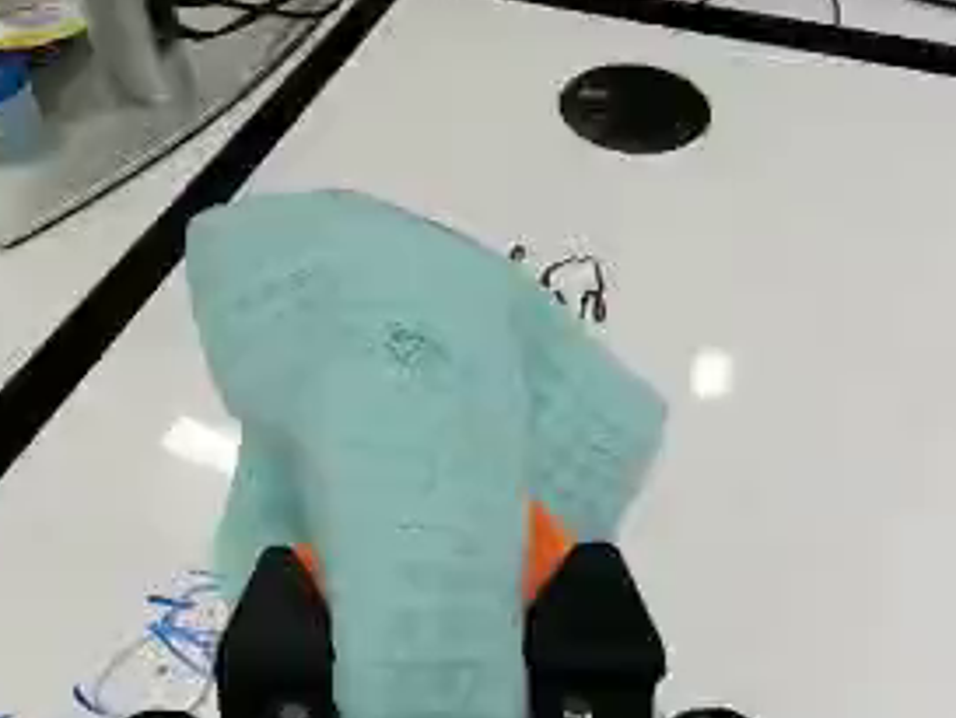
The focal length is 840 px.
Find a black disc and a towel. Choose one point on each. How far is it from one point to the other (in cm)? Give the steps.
Black disc: pixel (632, 110), depth ≈ 49.9 cm
Towel: pixel (414, 397), depth ≈ 13.4 cm
Difference in the image plane ≈ 20.6 cm
Depth difference = 49.9 - 13.4 = 36.5 cm
Straight-line distance = √(difference in the image plane² + depth difference²) = √(20.6² + 36.5²) = 41.9 cm
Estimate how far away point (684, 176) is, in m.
0.46
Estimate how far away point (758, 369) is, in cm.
37.8
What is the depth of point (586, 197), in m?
0.45
